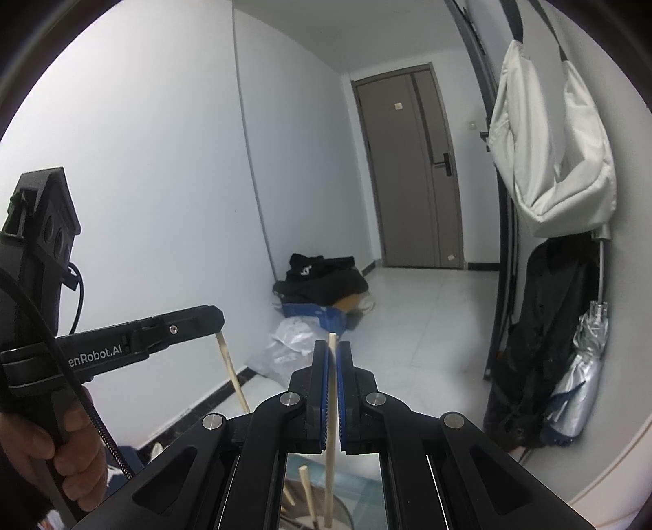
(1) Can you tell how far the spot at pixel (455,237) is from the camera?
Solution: Approx. 2.15 meters.
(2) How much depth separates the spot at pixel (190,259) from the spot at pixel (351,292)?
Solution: Approx. 0.52 meters.
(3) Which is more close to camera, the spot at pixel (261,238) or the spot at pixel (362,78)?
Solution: The spot at pixel (261,238).
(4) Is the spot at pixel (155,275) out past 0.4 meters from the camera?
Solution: Yes.
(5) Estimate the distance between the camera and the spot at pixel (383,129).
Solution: Approx. 2.07 meters.
